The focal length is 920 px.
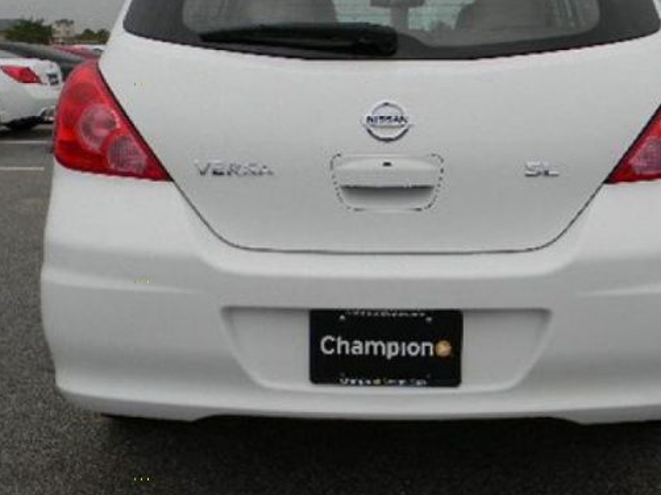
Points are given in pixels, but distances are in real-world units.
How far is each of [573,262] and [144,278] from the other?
96 cm

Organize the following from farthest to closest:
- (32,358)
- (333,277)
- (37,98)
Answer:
(37,98), (32,358), (333,277)

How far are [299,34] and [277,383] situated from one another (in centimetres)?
79

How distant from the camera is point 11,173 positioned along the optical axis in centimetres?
914

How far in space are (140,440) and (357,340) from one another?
3.60ft

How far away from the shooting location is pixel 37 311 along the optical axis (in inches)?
166

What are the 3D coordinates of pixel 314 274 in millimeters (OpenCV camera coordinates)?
(-35, 59, 2021)

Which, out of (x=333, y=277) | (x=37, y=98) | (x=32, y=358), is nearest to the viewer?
(x=333, y=277)

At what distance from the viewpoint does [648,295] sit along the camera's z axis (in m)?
2.01

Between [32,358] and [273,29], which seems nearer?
[273,29]

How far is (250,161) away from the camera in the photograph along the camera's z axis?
81.2 inches

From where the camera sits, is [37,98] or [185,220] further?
[37,98]

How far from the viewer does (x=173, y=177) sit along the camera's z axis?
2119 millimetres

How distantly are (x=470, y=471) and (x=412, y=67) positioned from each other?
119 cm

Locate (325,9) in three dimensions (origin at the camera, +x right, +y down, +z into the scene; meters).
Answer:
(-0.01, -0.57, 2.19)

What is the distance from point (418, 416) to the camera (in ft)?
6.74

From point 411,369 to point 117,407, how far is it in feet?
2.30

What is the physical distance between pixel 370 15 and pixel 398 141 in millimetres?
370

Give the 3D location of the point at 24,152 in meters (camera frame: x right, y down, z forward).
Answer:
(-3.62, -1.14, 11.15)

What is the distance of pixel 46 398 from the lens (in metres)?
3.17

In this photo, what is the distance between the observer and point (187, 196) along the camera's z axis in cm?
211

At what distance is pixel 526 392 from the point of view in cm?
204
